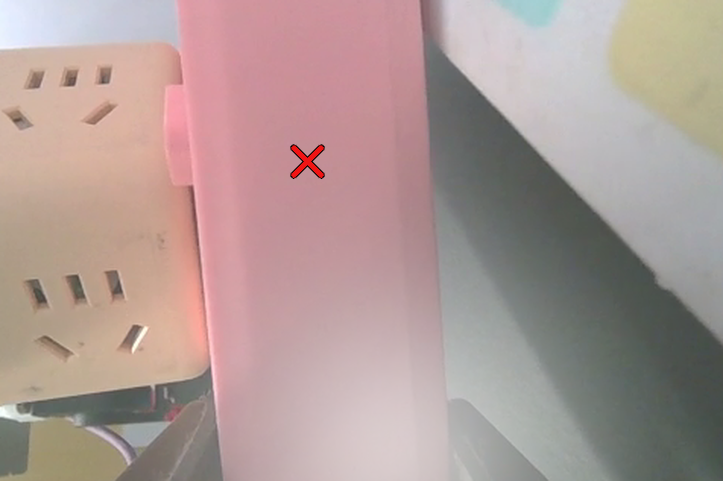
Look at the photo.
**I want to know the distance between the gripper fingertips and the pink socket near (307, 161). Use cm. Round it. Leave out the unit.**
5

